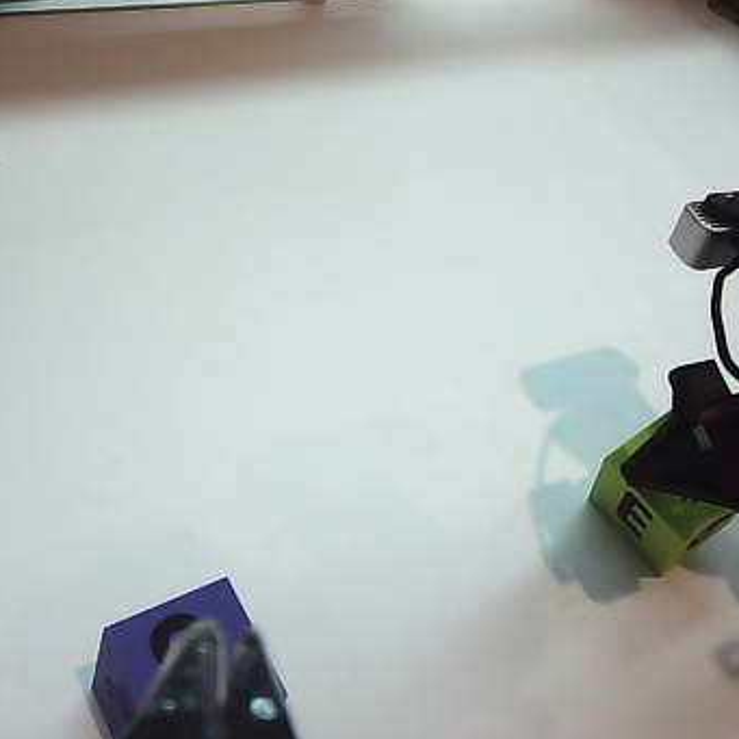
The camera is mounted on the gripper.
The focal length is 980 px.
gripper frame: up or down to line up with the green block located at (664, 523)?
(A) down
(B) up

(A)

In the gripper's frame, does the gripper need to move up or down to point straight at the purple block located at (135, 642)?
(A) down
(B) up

(A)

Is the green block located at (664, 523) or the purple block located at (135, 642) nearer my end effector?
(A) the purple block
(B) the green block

(A)

